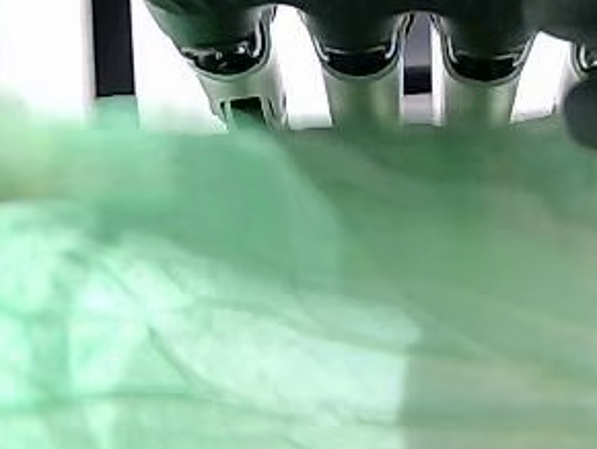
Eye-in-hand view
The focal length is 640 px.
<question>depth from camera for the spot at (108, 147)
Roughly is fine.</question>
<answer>It's 13 centimeters away.</answer>
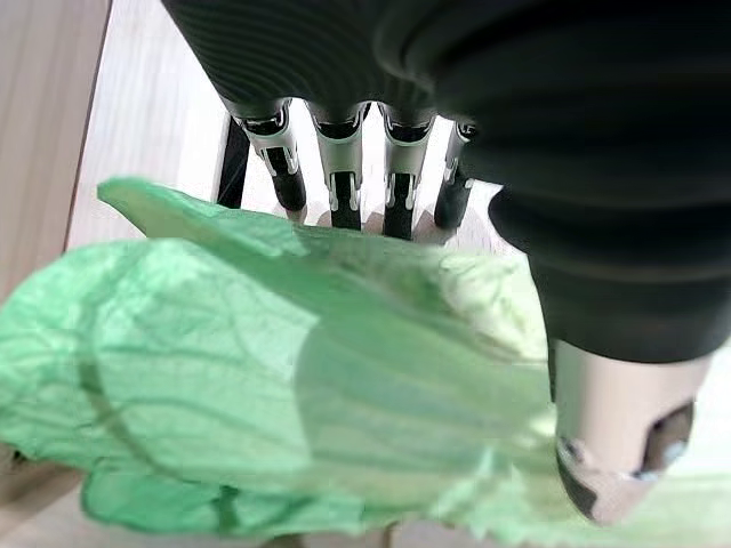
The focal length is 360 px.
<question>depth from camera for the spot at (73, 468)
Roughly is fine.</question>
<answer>It's 10 centimeters away.</answer>
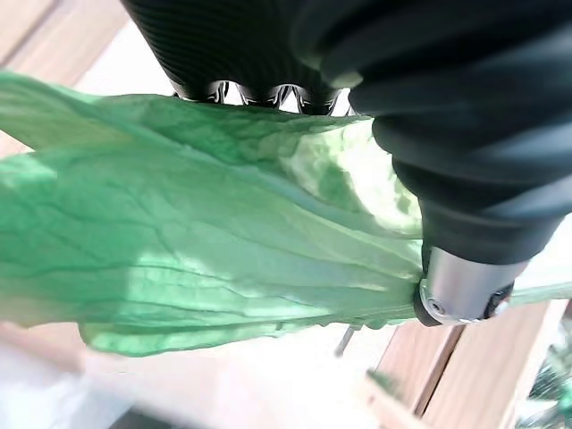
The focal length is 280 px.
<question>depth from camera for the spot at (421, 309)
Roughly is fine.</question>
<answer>It's 11 centimeters away.</answer>
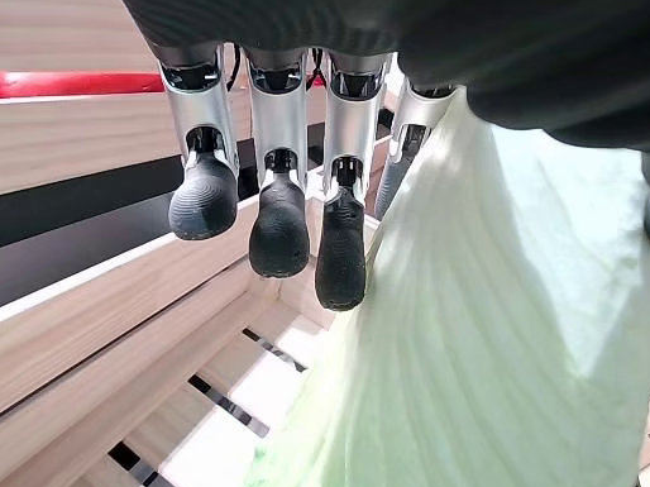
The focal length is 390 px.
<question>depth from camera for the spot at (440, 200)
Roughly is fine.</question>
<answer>It's 15 centimeters away.</answer>
